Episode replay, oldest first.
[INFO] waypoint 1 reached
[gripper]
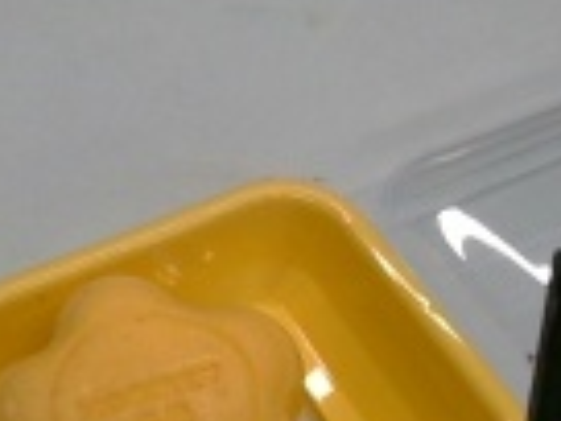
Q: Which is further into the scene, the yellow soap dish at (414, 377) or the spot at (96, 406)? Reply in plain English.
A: My answer is the yellow soap dish at (414, 377).
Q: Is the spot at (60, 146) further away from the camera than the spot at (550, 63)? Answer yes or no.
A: No
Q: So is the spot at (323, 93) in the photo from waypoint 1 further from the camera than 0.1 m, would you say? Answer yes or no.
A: Yes
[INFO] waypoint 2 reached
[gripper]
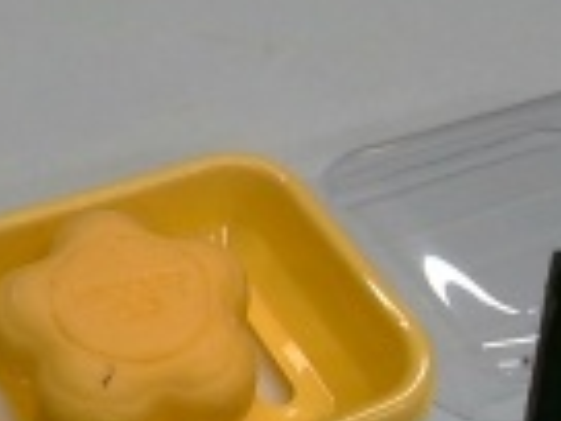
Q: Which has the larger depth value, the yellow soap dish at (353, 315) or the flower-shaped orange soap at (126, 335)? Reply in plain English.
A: The yellow soap dish is farther.
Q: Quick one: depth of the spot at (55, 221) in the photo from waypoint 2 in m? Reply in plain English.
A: Around 0.23 m.
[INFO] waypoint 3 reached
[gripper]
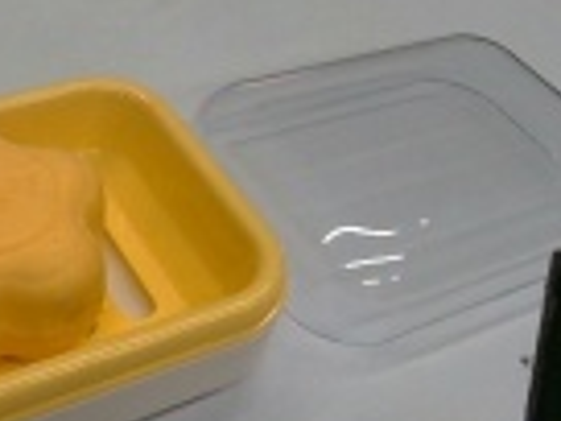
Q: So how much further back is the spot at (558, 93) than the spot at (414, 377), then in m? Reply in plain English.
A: About 0.12 m.
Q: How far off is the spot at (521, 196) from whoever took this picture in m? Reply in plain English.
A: The camera is 0.32 m from the spot at (521, 196).
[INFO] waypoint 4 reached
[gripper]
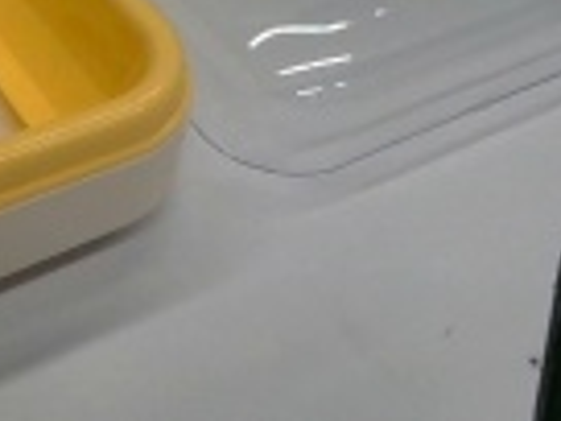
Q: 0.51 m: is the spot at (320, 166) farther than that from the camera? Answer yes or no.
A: No
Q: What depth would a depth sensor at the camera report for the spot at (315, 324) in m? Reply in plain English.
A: That's 0.17 m.
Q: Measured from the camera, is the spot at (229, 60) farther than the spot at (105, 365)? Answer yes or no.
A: Yes
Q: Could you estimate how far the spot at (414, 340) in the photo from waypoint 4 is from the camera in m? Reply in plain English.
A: The camera is 0.18 m from the spot at (414, 340) in the photo from waypoint 4.
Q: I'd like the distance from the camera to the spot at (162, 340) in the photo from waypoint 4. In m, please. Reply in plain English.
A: That's 0.17 m.
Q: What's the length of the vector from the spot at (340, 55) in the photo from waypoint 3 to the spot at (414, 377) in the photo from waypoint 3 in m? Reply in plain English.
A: Around 0.15 m.
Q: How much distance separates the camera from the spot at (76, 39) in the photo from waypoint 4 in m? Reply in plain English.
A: About 0.18 m from the camera.
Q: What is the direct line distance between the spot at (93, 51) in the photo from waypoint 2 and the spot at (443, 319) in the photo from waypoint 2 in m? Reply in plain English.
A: Straight line: 0.16 m.
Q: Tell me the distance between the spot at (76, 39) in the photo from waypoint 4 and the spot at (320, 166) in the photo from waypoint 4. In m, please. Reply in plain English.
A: About 0.06 m apart.
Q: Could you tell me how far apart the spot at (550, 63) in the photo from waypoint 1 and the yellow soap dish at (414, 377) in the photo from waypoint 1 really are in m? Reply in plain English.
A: 0.15 m or so.
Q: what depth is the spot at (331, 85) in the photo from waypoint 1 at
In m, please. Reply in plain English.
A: The spot at (331, 85) in the photo from waypoint 1 sits about 0.29 m away.
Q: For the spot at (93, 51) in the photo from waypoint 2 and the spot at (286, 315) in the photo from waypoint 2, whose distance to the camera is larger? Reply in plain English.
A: It's the spot at (93, 51) in the photo from waypoint 2.
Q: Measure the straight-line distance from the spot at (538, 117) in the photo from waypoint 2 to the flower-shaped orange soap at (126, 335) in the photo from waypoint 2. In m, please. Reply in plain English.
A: About 0.21 m.
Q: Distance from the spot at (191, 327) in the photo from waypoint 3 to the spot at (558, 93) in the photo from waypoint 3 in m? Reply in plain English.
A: Estimated: 0.22 m.
